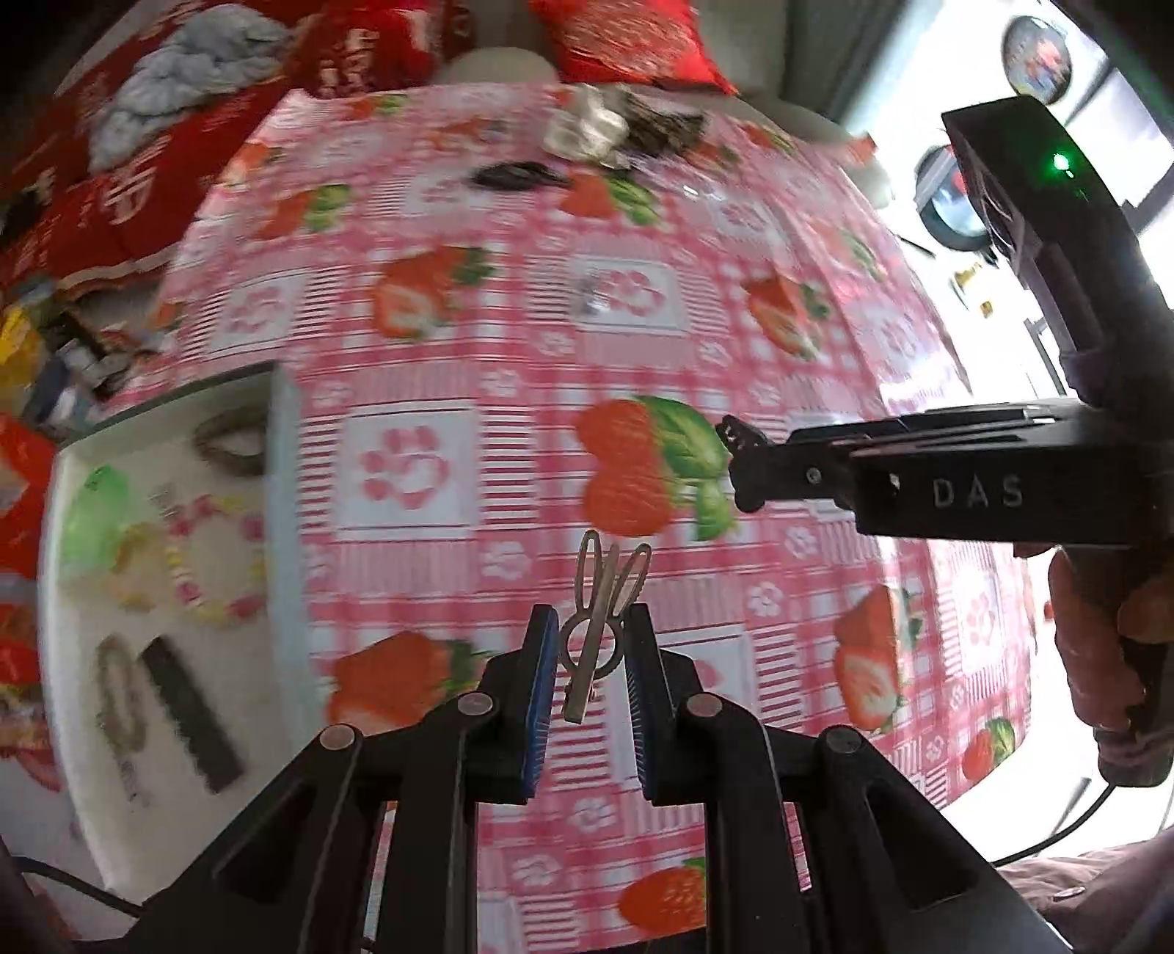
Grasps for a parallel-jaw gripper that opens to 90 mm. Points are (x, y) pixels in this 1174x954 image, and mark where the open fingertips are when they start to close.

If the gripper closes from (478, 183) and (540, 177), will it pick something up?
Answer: No

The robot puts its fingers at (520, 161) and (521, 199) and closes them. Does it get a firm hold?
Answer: Yes

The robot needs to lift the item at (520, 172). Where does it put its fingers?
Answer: [[484, 164], [546, 196]]

